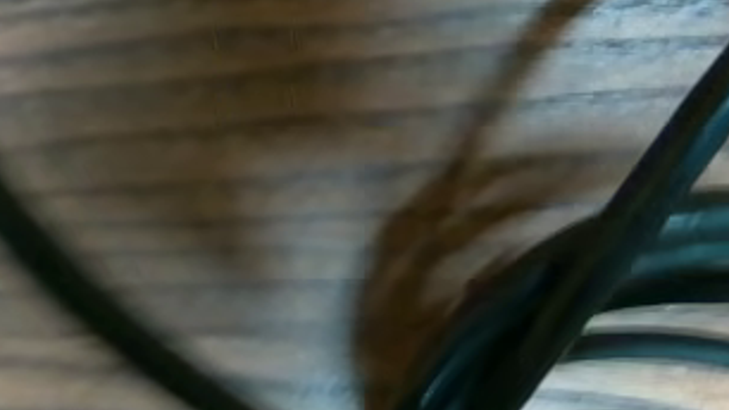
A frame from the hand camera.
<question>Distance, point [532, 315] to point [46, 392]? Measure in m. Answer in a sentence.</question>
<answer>The Euclidean distance from point [532, 315] to point [46, 392] measures 0.080 m.</answer>
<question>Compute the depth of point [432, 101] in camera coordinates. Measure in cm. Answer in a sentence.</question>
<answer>Seen from the camera, point [432, 101] lies at a depth of 11.0 cm.</answer>
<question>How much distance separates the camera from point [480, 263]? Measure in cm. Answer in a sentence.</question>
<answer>The camera sees point [480, 263] at a depth of 11.7 cm.</answer>
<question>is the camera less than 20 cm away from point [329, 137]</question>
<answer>yes</answer>
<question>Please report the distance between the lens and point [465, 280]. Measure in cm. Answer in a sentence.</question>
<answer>The range from the camera to point [465, 280] is 11.8 cm.</answer>
